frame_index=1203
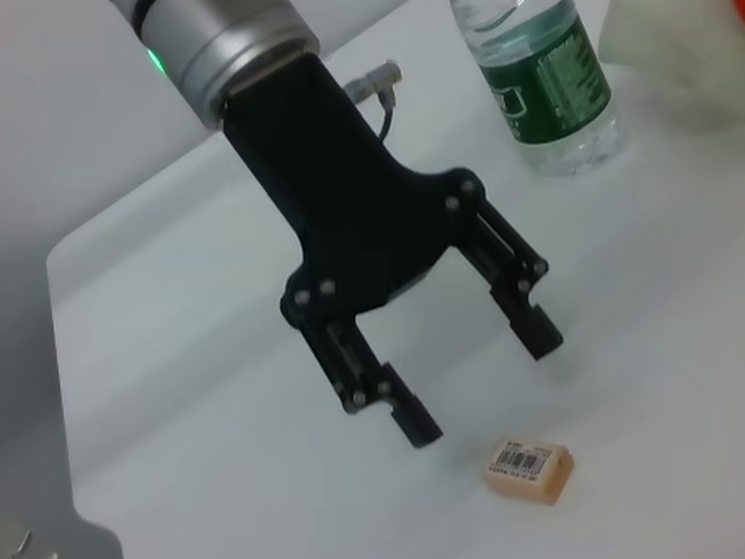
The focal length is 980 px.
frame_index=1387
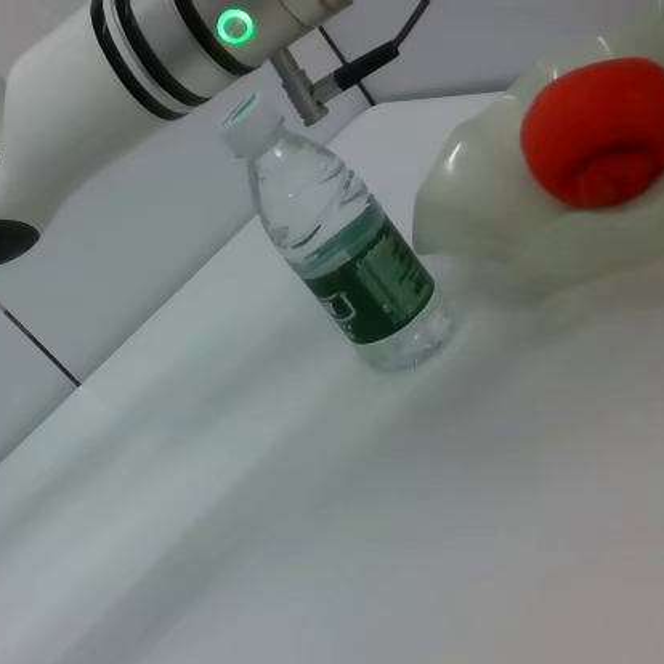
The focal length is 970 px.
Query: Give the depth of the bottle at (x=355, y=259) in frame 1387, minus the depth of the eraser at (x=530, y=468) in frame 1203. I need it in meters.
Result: 0.135
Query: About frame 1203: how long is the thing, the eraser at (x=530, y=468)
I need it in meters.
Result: 0.033
